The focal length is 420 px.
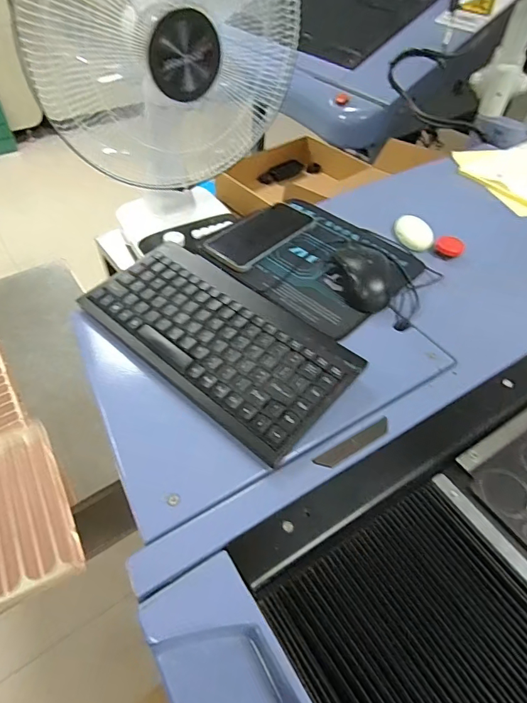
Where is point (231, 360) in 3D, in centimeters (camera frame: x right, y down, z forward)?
(-3.3, 0.9, 41.5)

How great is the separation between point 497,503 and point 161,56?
772mm

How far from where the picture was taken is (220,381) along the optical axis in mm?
397

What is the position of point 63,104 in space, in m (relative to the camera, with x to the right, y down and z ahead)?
(-0.364, -0.447, 0.731)

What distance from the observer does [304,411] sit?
37.9 centimetres

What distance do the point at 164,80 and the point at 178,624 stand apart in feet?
2.55

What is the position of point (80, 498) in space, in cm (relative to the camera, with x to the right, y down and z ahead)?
(-28.7, 23.0, 63.1)

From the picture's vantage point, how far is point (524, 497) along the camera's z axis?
1.220ft

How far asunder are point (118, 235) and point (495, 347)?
2.982ft

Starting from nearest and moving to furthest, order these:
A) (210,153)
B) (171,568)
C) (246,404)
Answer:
(171,568)
(246,404)
(210,153)

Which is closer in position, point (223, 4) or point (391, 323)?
point (391, 323)

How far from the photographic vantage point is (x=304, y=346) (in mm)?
427

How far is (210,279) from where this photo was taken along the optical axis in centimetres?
48.1

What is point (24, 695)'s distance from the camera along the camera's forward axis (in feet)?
3.29

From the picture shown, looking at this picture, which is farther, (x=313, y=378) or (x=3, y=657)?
(x=3, y=657)

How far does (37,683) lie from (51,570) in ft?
2.88

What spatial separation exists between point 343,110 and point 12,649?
1.87 m

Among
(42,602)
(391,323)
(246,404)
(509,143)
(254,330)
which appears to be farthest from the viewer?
(42,602)

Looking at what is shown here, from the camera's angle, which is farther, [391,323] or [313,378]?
[391,323]

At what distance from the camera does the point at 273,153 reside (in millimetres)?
1283

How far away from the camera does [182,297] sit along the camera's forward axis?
1.529 ft

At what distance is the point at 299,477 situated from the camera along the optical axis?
362 millimetres

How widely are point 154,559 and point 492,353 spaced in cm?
40.3
